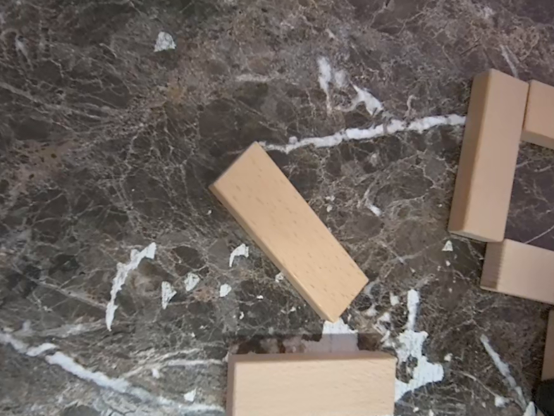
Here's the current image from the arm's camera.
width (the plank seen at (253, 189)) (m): 0.031
